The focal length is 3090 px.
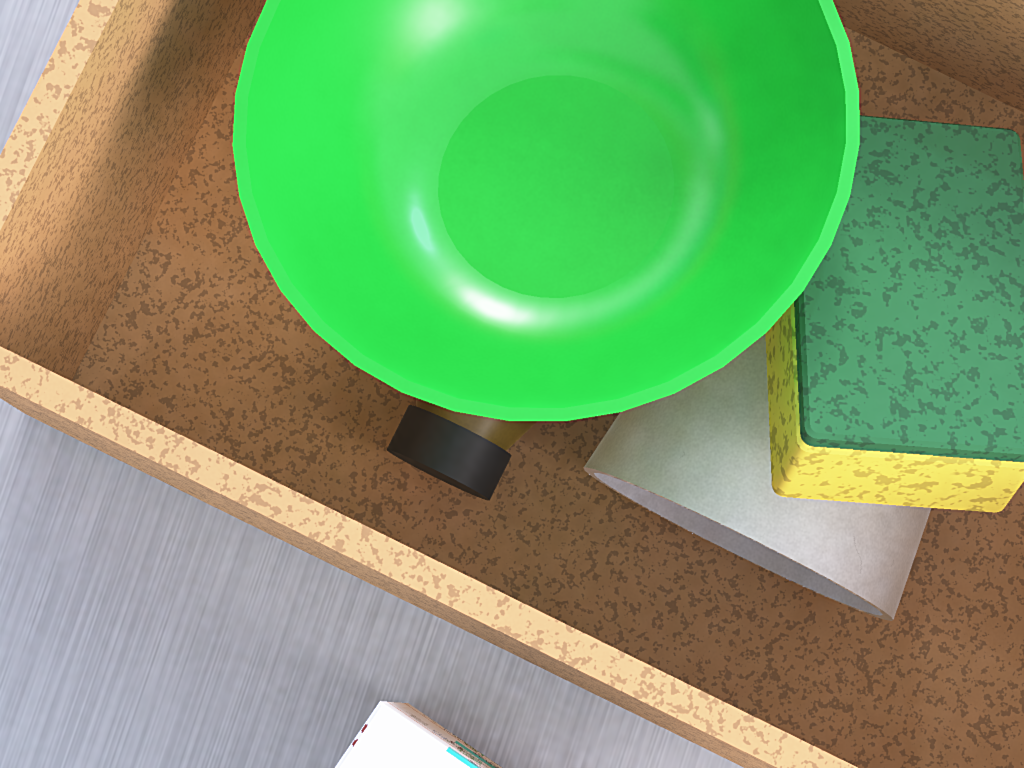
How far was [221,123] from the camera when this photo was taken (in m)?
0.836

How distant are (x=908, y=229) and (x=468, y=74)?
0.372 ft

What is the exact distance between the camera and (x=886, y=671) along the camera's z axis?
82.2 centimetres

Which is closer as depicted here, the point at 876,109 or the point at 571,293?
the point at 571,293

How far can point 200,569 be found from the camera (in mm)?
827

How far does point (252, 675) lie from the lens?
82.4 cm

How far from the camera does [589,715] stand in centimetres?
82.3

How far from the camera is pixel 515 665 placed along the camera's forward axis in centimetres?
82.4

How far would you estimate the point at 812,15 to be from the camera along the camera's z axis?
0.702 meters

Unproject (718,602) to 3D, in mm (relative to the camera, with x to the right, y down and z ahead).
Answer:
(55, 58, 823)

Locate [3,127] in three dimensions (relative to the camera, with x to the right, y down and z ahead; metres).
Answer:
(-0.138, -0.070, 0.839)

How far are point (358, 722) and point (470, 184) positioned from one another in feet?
0.542

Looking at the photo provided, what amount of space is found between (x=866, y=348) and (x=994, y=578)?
0.149 meters

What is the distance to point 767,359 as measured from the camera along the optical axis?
72.7cm

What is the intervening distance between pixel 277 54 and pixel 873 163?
0.141 meters

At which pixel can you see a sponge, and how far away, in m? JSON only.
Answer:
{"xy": [910, 330], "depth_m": 0.701}

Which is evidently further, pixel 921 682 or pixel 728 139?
pixel 921 682
